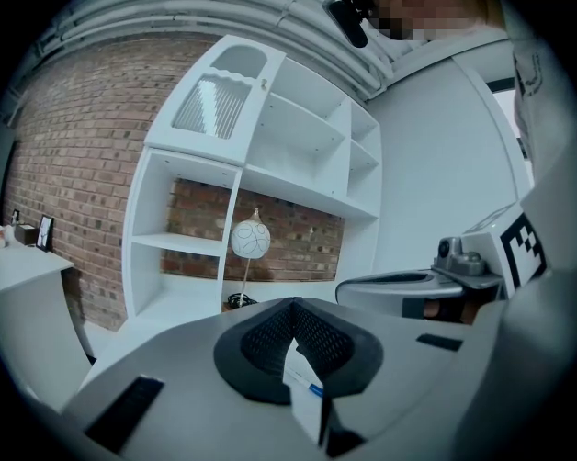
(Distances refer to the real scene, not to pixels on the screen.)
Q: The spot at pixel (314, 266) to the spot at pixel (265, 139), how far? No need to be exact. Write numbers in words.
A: Seventy-nine centimetres.
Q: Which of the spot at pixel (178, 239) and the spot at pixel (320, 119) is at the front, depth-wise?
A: The spot at pixel (178, 239).
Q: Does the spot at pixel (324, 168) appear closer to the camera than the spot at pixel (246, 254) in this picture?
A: No.
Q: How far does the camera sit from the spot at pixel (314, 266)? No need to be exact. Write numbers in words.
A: Eighty-seven centimetres.
